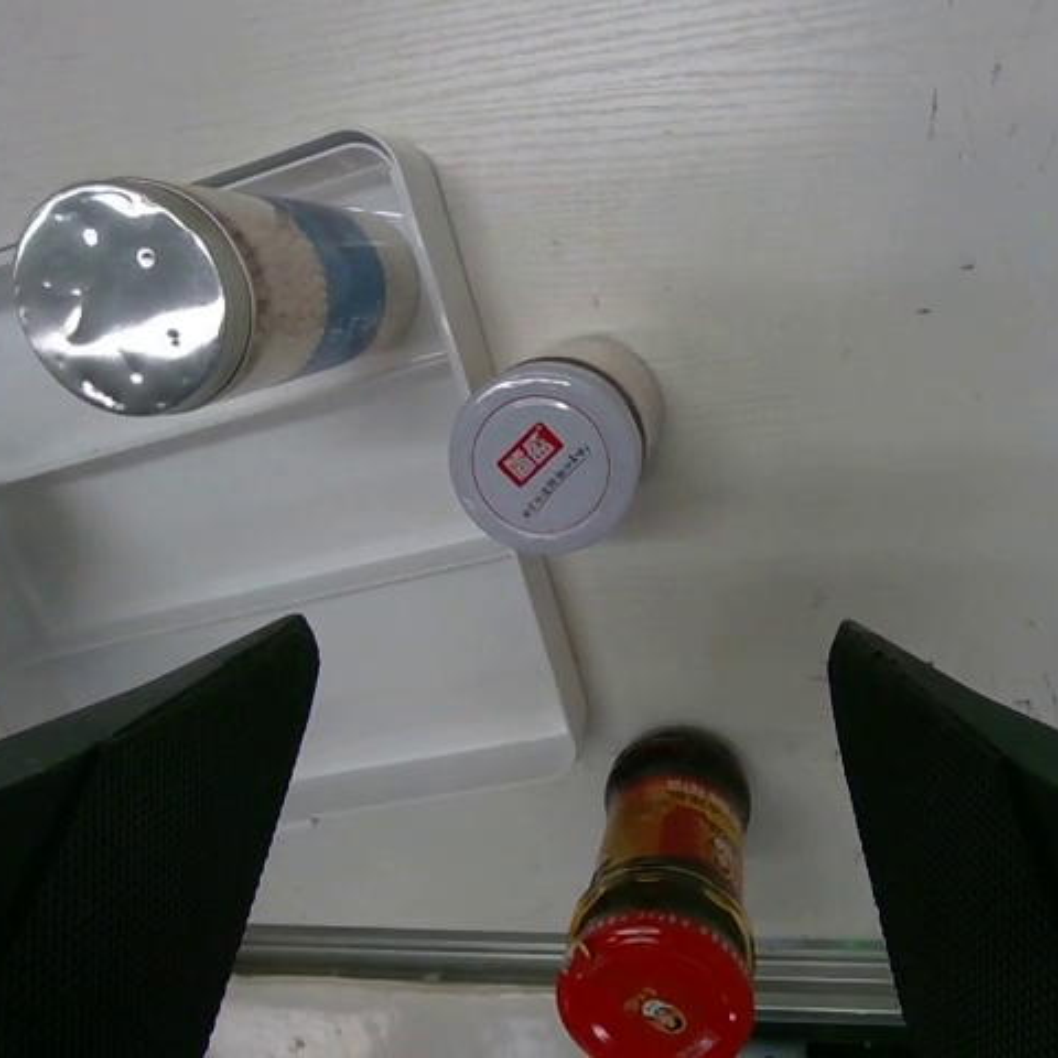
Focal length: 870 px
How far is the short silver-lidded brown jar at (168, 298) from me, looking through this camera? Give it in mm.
210 millimetres
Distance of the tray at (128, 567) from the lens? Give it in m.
0.409 metres
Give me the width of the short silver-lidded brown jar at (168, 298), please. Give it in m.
0.054 metres
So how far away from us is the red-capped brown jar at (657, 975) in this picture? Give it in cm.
27.7 centimetres
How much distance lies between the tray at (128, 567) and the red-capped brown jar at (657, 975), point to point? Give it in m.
0.306 metres
